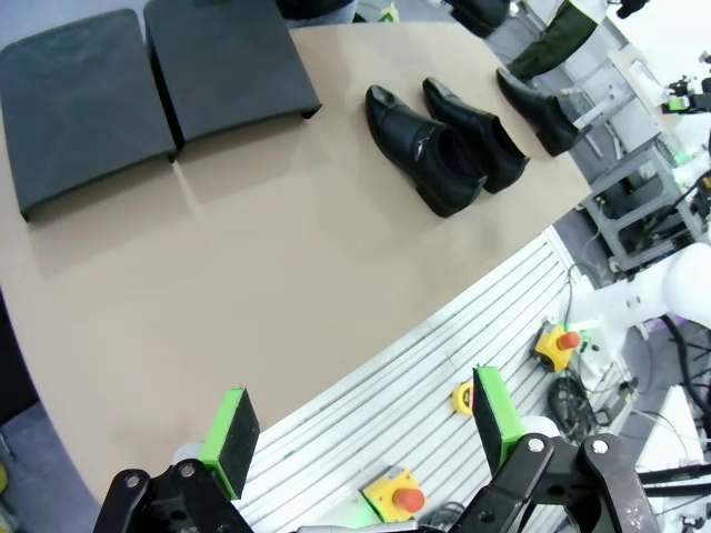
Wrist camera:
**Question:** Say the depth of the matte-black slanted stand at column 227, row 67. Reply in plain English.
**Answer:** The depth is 49.2 cm.

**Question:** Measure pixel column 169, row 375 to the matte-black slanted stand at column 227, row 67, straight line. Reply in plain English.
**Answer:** The distance is about 41.2 cm.

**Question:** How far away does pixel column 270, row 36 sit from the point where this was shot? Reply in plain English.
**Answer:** The depth is 53.0 cm.

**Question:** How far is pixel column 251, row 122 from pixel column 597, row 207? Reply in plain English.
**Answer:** Around 243.1 cm.

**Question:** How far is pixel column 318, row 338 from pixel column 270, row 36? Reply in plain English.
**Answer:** That's roughly 45.0 cm.

